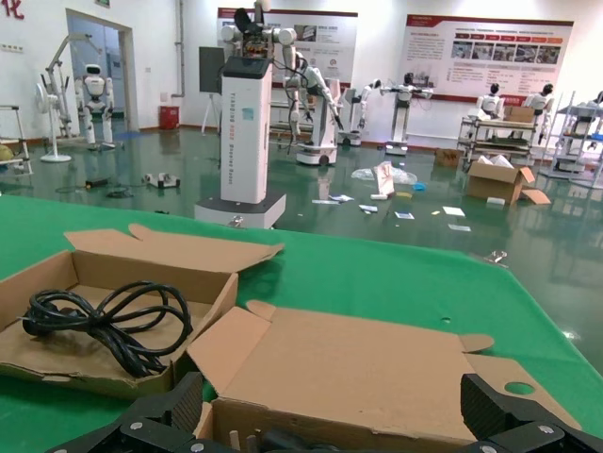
In this image, the depth of point (105, 42) is roughly 19 feet.
Point (101, 33) sits 19 feet from the camera.
Seen from the camera, point (429, 174) lies at a depth of 18 feet.
Relative to point (166, 222), point (549, 294) is further back by 5 feet.
The estimated depth of point (229, 179) from the camera is 9 feet.
